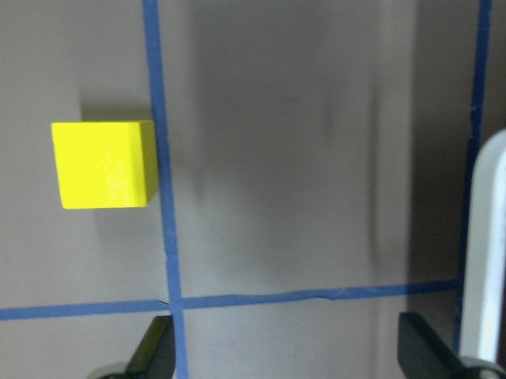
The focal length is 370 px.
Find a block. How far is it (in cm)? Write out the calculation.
Position in the image: (106, 158)
Endpoints: (103, 121), (106, 207)
Span in pixels = √((106 − 103)² + (207 − 121)²) = 86 px
True span ≈ 5.1 cm
Distance = focal length × true span ÷ span in pixels = 370 × 5.1 ÷ 86 = 21.9 cm
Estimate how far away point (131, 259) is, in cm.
28.0
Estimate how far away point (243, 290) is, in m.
0.294
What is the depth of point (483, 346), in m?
0.146
